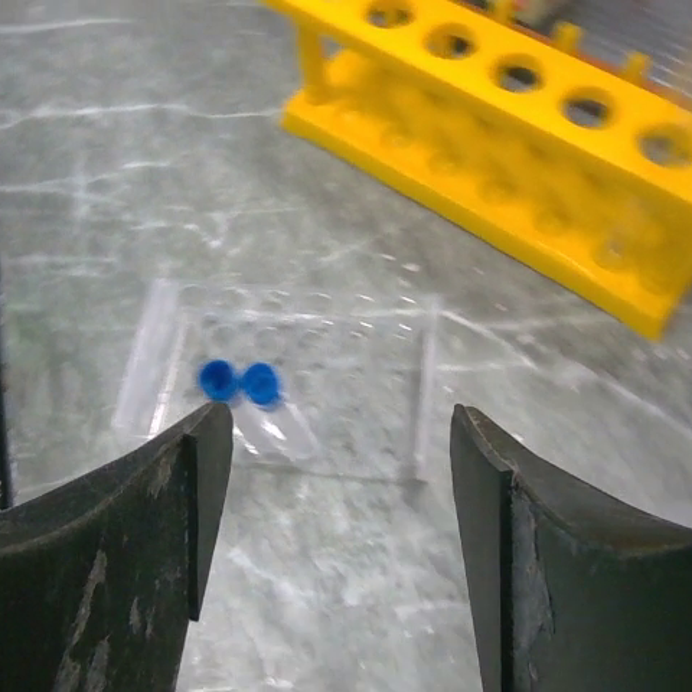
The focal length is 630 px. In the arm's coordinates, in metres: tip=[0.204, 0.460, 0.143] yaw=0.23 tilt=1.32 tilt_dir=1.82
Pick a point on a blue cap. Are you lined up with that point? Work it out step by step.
Blue cap: pixel (261, 385)
Going straight down, the gripper lands at: (375, 520)
Error right in the picture ~ -0.032 m
Error up in the picture ~ 0.030 m
Picture right, in the arm's axes = (cos(yaw), sin(yaw)) = (cos(0.23), sin(0.23)) = (0.974, 0.228)
Picture up, in the arm's axes = (-sin(yaw), cos(yaw)) = (-0.228, 0.974)
Move = error right * picture right + error up * picture up = -0.032 * (0.974, 0.228) + 0.030 * (-0.228, 0.974) = (-0.038, 0.022) m
Goal = tip + move = (0.204, 0.460) + (-0.038, 0.022) = (0.166, 0.482) m
Distance to move = sqrt((-0.038)**2 + 0.022**2) = 0.044 m
Lined up (within 0.02 m)? 0.044 >= 0.02, so no
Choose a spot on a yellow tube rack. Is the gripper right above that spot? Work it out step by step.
Yellow tube rack: pixel (440, 80)
Going straight down, the gripper lands at: (375, 520)
Error right in the picture ~ 0.033 m
Error up in the picture ~ 0.155 m
Picture right, in the arm's axes = (cos(yaw), sin(yaw)) = (cos(0.23), sin(0.23)) = (0.974, 0.228)
Picture up, in the arm's axes = (-sin(yaw), cos(yaw)) = (-0.228, 0.974)
Move = error right * picture right + error up * picture up = 0.033 * (0.974, 0.228) + 0.155 * (-0.228, 0.974) = (-0.003, 0.158) m
Goal = tip + move = (0.204, 0.460) + (-0.003, 0.158) = (0.201, 0.618) m
Distance to move = sqrt((-0.003)**2 + 0.158**2) = 0.158 m
Lined up (within 0.02 m)? 0.158 >= 0.02, so no
